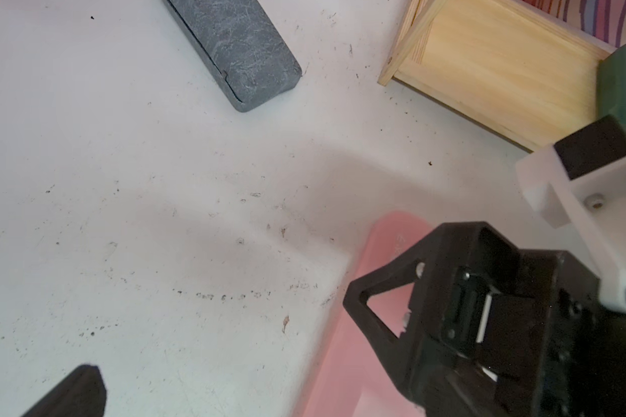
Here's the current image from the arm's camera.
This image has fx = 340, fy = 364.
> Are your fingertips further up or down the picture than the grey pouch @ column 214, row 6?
Down
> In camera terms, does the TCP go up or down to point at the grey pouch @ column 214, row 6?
Up
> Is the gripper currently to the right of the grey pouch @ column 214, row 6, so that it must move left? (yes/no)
Yes
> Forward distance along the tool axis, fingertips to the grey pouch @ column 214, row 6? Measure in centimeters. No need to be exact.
Approx. 26 centimeters
